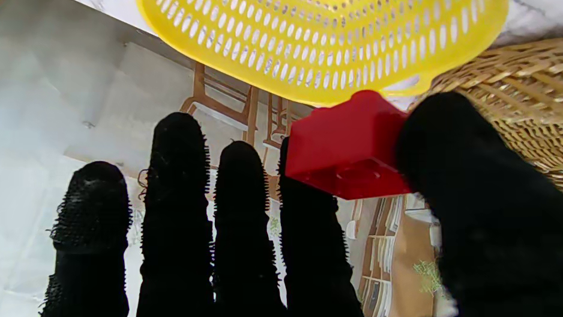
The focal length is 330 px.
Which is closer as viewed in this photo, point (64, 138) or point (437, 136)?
point (437, 136)

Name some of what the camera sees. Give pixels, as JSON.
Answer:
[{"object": "red block", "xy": [344, 145]}]

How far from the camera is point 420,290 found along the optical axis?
100.1cm

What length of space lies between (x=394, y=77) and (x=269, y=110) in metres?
0.531

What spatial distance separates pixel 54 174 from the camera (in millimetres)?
486

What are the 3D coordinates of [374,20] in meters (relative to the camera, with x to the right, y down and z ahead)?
(0.061, -0.091, 0.224)

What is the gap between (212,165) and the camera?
0.630 meters

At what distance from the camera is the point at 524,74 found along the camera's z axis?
221 millimetres

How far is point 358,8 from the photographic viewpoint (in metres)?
0.231

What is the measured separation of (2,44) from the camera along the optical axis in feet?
1.563

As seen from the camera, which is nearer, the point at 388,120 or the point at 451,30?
the point at 388,120

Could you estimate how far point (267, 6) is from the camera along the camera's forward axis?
0.240 metres

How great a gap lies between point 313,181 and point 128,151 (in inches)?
20.90

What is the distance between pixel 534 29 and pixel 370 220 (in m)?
0.763

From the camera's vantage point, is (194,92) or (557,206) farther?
(194,92)

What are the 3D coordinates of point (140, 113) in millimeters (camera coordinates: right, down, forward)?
(-259, -81, 577)

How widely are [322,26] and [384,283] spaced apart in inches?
33.73

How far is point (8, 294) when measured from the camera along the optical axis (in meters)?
0.430
